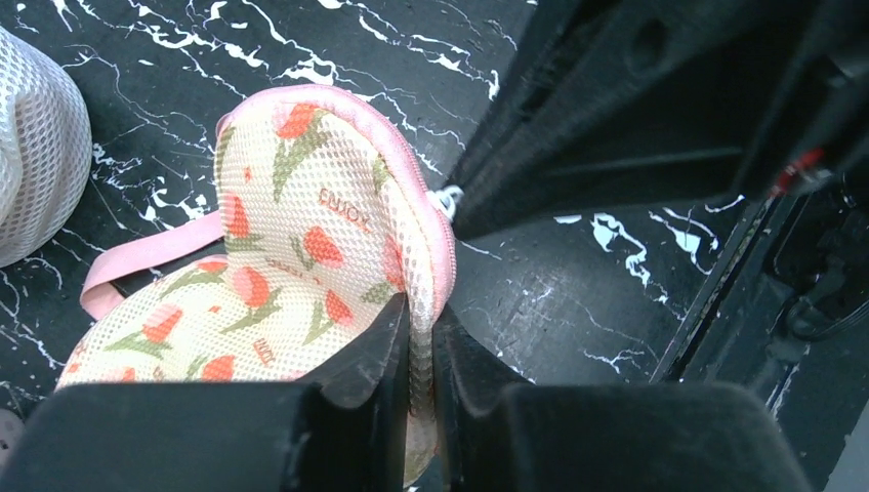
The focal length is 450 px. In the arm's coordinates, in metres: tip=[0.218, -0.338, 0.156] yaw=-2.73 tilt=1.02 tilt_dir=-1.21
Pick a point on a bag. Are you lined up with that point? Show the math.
Bag: at (336, 233)
Where the gripper would land if lowered straight down: (405, 310)
Gap right in the picture ≈ -0.030 m
Gap up in the picture ≈ 0.026 m
Picture right, in the arm's axes = (cos(yaw), sin(yaw)) = (cos(-2.73), sin(-2.73)) = (-0.916, -0.400)
Picture up, in the arm's axes = (-sin(yaw), cos(yaw)) = (0.400, -0.916)
Move = gap right · picture right + gap up · picture up = -0.030 · (-0.916, -0.400) + 0.026 · (0.400, -0.916) = (0.038, -0.012) m
Target = tip + move = (0.218, -0.338) + (0.038, -0.012) = (0.256, -0.350) m
Distance to move = √(0.038² + (-0.012)²) = 0.040 m
Lined up (within 0.02 m)? 0.040 ≥ 0.02, so no
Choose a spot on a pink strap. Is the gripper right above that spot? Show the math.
Pink strap: at (149, 251)
Where the gripper would land if lowered straight down: (405, 310)
Gap right in the picture ≈ -0.164 m
Gap up in the picture ≈ 0.037 m
Picture right, in the arm's axes = (cos(yaw), sin(yaw)) = (cos(-2.73), sin(-2.73)) = (-0.916, -0.400)
Picture up, in the arm's axes = (-sin(yaw), cos(yaw)) = (0.400, -0.916)
Move = gap right · picture right + gap up · picture up = -0.164 · (-0.916, -0.400) + 0.037 · (0.400, -0.916) = (0.165, 0.032) m
Target = tip + move = (0.218, -0.338) + (0.165, 0.032) = (0.383, -0.306) m
Distance to move = √(0.165² + 0.032²) = 0.168 m
Lined up (within 0.02 m)? 0.168 ≥ 0.02, so no
